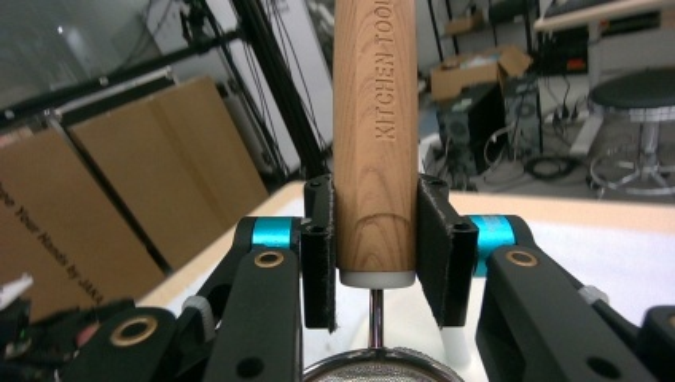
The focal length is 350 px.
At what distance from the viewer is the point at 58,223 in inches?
65.47

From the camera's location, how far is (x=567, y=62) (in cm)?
244.3

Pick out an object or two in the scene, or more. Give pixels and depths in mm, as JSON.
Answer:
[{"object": "handle", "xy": [378, 134], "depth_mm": 95}]

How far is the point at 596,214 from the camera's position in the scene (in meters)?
0.405

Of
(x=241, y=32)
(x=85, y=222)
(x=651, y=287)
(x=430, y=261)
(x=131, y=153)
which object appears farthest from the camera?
(x=131, y=153)

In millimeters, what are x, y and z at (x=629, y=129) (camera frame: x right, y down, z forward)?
(1369, -286, 1607)

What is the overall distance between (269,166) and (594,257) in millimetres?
2287

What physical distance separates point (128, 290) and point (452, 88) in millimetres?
2535

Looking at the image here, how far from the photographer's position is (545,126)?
6.358 ft

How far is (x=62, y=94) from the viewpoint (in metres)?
1.032

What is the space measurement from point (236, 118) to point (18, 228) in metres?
1.286

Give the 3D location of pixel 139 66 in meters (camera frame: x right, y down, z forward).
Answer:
(-0.663, -0.418, 1.152)

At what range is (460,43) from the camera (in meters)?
3.100

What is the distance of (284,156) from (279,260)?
5.831 ft

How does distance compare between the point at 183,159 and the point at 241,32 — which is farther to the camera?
the point at 183,159

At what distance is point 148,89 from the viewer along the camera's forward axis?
210.3cm

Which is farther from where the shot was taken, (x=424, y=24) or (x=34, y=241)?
(x=424, y=24)

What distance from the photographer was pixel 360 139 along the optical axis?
96 mm
